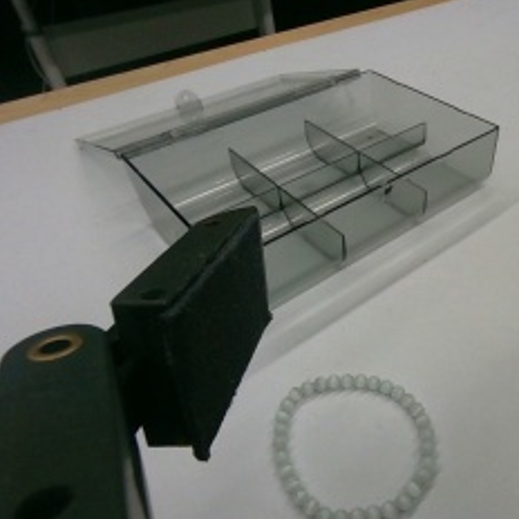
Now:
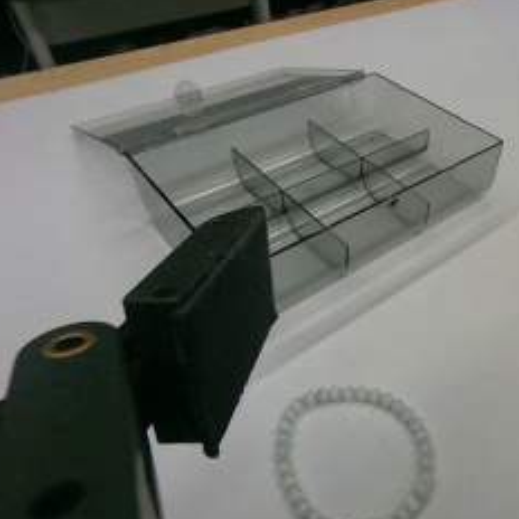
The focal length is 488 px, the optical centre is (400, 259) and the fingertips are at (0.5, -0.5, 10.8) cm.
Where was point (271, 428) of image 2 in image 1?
[269, 418]
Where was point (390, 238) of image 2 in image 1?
[388, 229]
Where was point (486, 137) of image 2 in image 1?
[482, 124]
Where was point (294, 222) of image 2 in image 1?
[291, 218]
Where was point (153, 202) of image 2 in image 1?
[152, 205]
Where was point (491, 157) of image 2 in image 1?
[487, 144]
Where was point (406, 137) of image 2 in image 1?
[402, 130]
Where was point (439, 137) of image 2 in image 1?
[436, 129]
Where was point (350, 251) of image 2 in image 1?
[346, 242]
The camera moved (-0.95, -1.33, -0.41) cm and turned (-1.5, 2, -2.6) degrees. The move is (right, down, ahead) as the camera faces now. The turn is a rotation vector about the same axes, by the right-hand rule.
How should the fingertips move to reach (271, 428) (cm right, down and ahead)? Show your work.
Same point in image 1: (269, 418)
Lens distortion: small
With the camera's turn undone = (269, 418) rotated by (1.5, -2, 2.6) degrees = (245, 399)
Disparity in y = 399 - 428 = -29 px
Pixels from centre = 399 - 259 = 140 px
Depth = (focal length * move down - pixels from centre * move ahead) / disparity = (488 * (-1.33) - 140 * (-0.41)) / (-29) = (-649.04 - (-57.4)) / (-29) = -591.64 / (-29) = 20.4 cm
Right of the camera = (x - centre x) * depth / focal length = (271 - 400) * 20.4 / 488 = -5.4 cm
Down from the camera = (y - centre y) * depth / focal length = (428 - 259) * 20.4 / 488 = 7.1 cm
Offset = (right, down, depth) - fingertips = (-5.4, 7.1, 20.4) - (0.5, -0.5, 10.8) = (-5.9, 7.6, 9.6) cm
If I closed now, would that point be between the fingertips? no
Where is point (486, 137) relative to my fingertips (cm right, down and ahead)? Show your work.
Same point in image 1: (482, 124)
Lens distortion: small
With the camera's turn undone = (482, 124) rotated by (1.5, -2, 2.6) degrees = (471, 114)
Disparity in y = 114 - 137 = -23 px
Pixels from centre = 114 - 259 = -145 px
Depth = (focal length * move down - pixels from centre * move ahead) / disparity = (488 * (-1.33) - (-145) * (-0.41)) / (-23) = (-649.04 - 59.45) / (-23) = -708.49 / (-23) = 30.8 cm
Right of the camera = (x - centre x) * depth / focal length = (486 - 400) * 30.8 / 488 = 5.4 cm
Down from the camera = (y - centre y) * depth / focal length = (137 - 259) * 30.8 / 488 = -7.7 cm
Offset = (right, down, depth) - fingertips = (5.4, -7.7, 30.8) - (0.5, -0.5, 10.8) = (4.9, -7.2, 20.0) cm
If I closed now, would that point be between the fingertips? no
